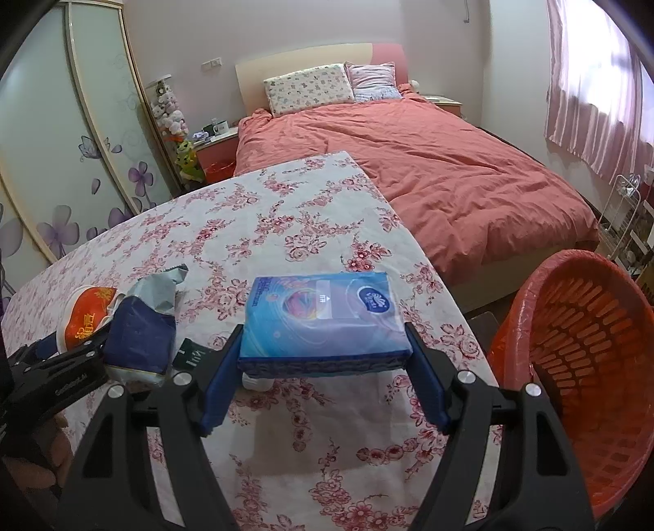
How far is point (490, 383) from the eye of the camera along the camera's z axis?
11.4cm

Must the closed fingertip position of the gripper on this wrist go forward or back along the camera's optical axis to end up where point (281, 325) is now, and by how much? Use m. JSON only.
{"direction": "back", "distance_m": 0.025}

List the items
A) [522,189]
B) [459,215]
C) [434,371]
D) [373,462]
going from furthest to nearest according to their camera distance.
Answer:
[522,189] > [459,215] > [373,462] > [434,371]

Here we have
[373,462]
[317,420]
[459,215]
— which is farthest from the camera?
[459,215]

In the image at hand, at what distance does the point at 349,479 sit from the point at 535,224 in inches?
30.98

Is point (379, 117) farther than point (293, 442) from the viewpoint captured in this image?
Yes

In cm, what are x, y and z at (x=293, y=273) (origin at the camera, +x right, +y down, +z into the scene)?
(-2.5, 0.5, 19.7)

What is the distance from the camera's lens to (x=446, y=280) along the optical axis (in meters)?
0.538

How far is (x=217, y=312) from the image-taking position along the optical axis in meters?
0.179

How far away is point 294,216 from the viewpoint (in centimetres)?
25.0

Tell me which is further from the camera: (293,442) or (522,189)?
(522,189)

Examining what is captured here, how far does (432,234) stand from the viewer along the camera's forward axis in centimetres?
55.7

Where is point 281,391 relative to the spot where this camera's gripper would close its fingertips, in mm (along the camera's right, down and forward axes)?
(-27, 37, 4)

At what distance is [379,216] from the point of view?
0.230 meters

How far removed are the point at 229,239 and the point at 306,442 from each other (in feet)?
0.650

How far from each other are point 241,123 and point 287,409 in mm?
2051

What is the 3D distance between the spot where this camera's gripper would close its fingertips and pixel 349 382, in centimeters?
3.2

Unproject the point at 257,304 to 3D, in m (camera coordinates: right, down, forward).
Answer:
(-0.032, 0.018, 0.114)

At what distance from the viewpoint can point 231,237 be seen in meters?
0.242

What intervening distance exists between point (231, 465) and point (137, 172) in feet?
6.822

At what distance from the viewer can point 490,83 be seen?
177.3cm

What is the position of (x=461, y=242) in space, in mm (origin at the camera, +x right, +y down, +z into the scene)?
(324, -60, 536)

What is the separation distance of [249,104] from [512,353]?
2250 mm

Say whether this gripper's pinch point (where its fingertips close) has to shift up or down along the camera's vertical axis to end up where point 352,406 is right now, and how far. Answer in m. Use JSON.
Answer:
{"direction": "down", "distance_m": 0.040}

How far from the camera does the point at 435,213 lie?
604 mm

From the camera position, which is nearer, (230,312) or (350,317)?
(350,317)

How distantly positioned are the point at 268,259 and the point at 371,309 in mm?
126
